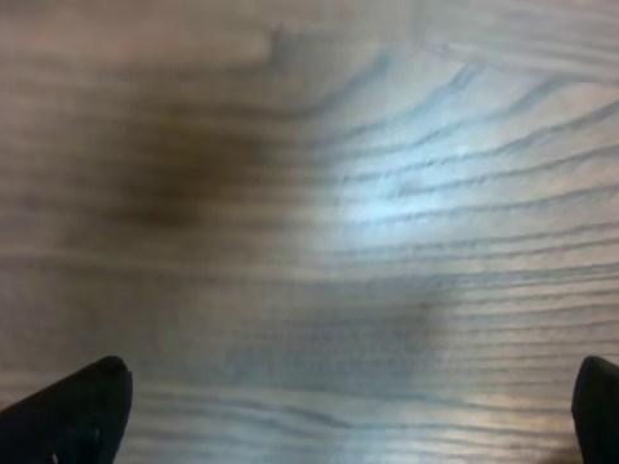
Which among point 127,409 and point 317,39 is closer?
point 127,409

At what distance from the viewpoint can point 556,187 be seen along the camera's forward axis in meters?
0.14

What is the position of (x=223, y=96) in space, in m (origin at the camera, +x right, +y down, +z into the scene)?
(-0.028, -0.045, 0.142)

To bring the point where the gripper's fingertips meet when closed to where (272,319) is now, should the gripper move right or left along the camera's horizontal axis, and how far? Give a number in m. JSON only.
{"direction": "left", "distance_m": 0.020}

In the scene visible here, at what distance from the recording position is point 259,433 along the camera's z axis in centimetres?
15.7

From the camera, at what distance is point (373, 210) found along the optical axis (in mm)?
146

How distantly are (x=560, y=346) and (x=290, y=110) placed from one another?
0.13 meters

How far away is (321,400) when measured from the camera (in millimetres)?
155

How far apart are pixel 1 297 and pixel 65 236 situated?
3.0 cm

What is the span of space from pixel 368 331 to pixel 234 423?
60 mm

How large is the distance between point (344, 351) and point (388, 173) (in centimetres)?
6.6

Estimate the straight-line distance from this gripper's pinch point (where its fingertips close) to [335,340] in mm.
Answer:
58

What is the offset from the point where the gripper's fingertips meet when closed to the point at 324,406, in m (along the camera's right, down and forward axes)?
(-0.002, 0.031, 0.060)

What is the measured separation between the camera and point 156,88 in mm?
142

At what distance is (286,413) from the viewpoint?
0.510ft

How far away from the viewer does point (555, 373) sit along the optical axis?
15.4 cm

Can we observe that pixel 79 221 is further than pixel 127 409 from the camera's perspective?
Yes

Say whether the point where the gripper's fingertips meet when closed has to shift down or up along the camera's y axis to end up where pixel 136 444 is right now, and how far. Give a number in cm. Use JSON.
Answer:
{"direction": "down", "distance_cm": 4.3}

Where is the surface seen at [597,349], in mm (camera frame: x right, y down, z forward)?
(112, 46, 153)

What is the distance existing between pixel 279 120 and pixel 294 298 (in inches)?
2.44

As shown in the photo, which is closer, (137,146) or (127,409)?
(127,409)

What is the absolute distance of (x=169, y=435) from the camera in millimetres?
157

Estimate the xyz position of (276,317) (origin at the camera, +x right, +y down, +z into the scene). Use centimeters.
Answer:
(-1.1, 3.1, 15.1)

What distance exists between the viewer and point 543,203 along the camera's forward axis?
146mm
